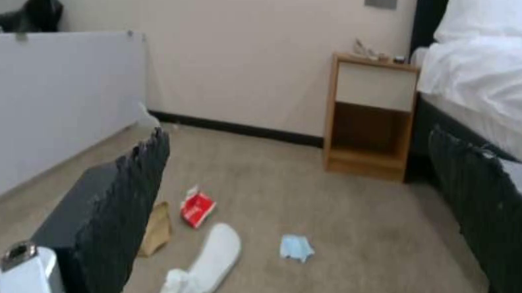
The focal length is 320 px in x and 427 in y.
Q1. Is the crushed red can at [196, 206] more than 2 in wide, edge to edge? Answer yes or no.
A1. yes

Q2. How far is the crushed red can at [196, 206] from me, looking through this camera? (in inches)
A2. 44.7 in

